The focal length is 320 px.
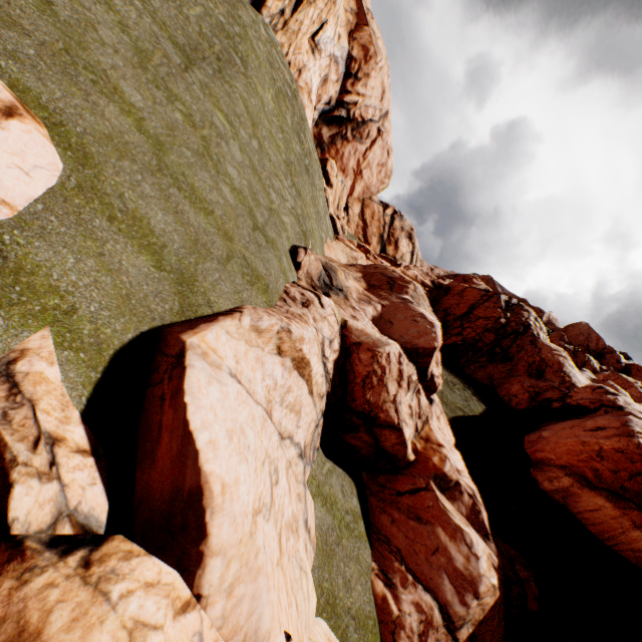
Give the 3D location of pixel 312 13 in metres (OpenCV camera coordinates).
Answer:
(-0.76, -27.37, 28.58)

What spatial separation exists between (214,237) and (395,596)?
43.8 ft

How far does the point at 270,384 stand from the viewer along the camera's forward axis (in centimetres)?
918

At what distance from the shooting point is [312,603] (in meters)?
8.58

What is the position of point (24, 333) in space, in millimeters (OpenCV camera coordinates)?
(-4224, 179, 4574)

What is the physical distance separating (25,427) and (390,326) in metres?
15.7

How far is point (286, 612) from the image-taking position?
252 inches

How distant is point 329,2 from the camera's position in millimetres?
28906

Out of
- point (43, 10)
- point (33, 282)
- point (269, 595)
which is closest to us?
point (33, 282)

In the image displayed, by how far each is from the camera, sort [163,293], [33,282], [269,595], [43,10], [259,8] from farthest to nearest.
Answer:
[259,8]
[43,10]
[163,293]
[269,595]
[33,282]

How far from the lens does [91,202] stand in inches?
256

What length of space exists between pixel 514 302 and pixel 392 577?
123 feet

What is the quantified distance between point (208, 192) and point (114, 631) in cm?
1075

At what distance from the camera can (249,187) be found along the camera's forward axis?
548 inches

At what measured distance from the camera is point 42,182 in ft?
19.1

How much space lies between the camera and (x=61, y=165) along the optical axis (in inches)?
249

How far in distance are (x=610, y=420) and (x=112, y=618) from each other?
29908 millimetres

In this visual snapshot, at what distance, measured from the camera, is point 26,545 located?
3143mm

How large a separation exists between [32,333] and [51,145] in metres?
4.13

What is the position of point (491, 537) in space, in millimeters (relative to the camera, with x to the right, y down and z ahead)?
(7354, 9349, 13883)

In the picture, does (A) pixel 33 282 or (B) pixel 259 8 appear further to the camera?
(B) pixel 259 8

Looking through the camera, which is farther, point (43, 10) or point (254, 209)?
point (254, 209)

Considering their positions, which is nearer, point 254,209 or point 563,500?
point 254,209
